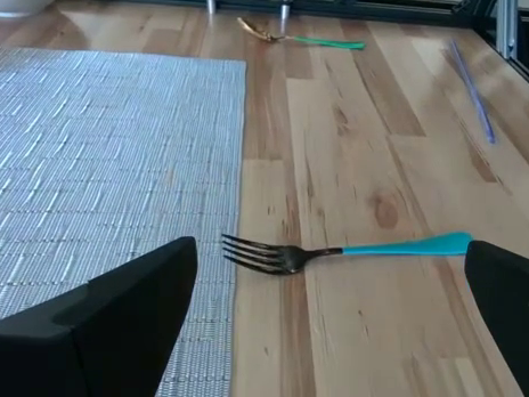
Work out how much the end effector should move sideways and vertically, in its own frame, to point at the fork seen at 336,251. It's 1.0cm right and 6.3cm down.
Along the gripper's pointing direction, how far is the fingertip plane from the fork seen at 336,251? It's 12.0cm.
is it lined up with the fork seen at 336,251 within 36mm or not no
